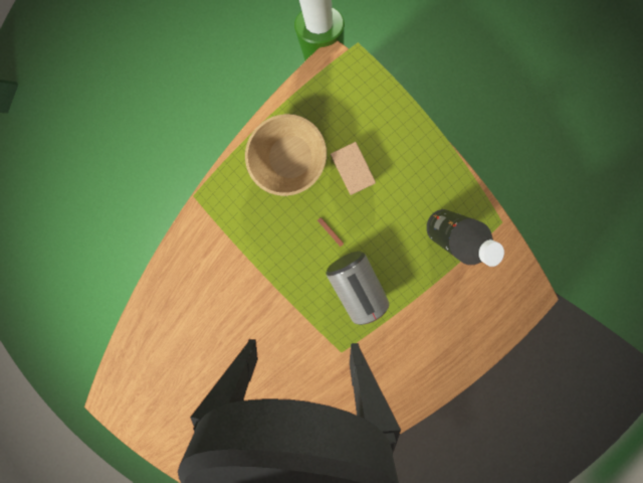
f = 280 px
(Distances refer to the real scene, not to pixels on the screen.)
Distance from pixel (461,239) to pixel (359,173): 189 millimeters
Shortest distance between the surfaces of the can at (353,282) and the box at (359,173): 97 millimeters
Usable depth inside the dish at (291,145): 51 millimeters
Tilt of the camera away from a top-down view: 14 deg
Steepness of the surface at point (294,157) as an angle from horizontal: 0 deg
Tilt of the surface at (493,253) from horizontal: 0 deg
